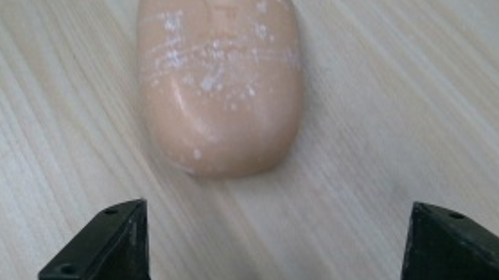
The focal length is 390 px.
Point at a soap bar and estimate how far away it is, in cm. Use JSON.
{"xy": [218, 31], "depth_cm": 12.9}
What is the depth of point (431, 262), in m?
0.086
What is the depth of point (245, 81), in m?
0.126
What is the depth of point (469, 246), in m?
0.074
